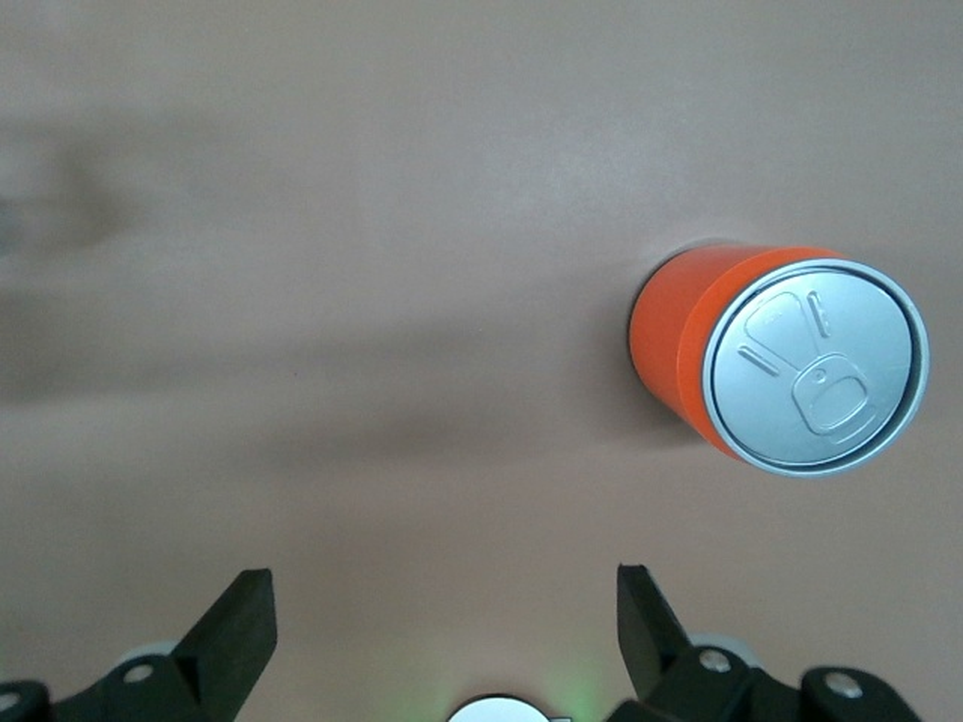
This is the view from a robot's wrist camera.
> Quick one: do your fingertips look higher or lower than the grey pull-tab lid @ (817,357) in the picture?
Lower.
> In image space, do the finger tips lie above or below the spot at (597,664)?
Above.
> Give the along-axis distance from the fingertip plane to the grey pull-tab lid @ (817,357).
263 mm.
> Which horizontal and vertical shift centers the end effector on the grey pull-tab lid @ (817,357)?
257 mm to the right / 34 mm up.
